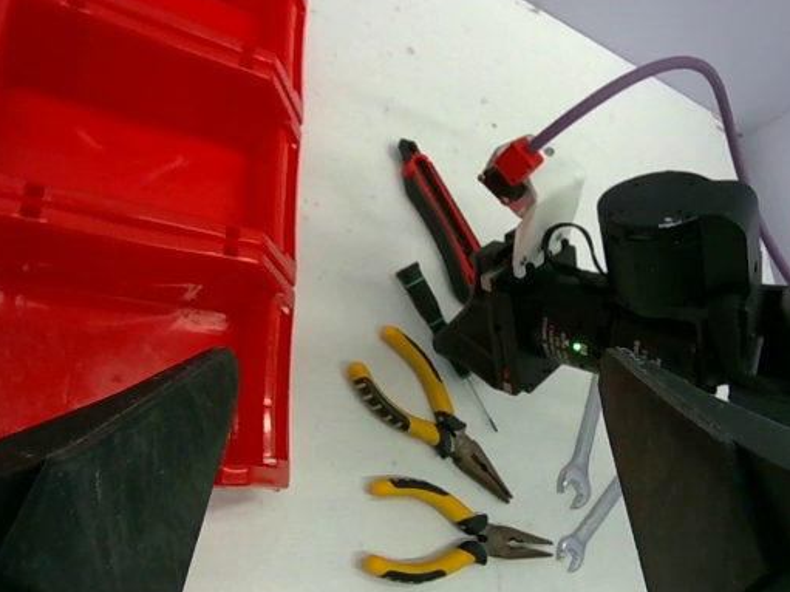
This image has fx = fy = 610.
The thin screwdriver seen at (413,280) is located 12.0 inches from the end effector's fingertips.
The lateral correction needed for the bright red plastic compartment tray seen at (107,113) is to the left.
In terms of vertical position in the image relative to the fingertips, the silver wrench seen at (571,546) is further down.
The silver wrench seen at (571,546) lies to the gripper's right.
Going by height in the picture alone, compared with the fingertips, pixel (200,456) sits lower.
